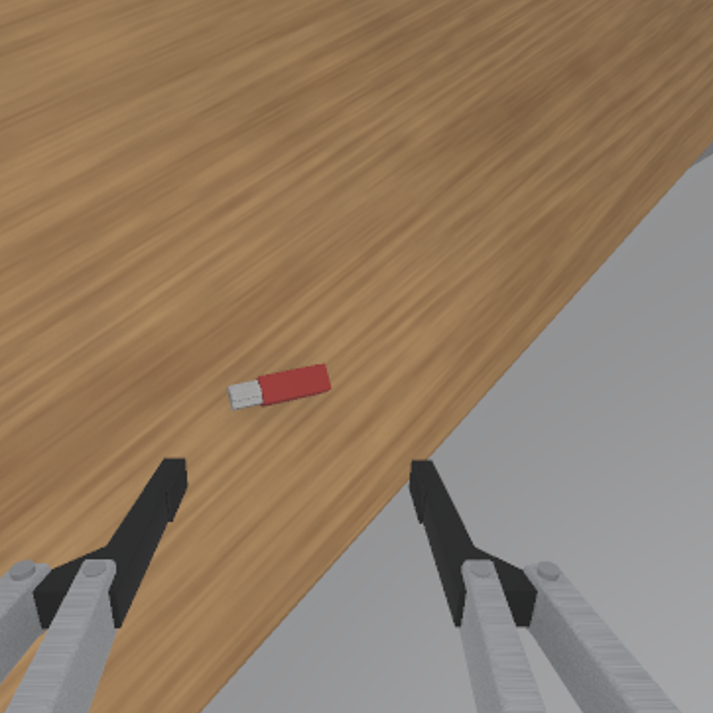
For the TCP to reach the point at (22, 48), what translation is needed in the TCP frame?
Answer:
Left by 5.7 inches, up by 5.9 inches, forward by 6.6 inches.
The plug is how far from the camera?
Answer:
9.8 inches.
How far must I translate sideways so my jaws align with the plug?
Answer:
Left by 0.5 inches.
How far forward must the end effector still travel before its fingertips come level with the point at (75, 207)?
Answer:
5.1 inches.
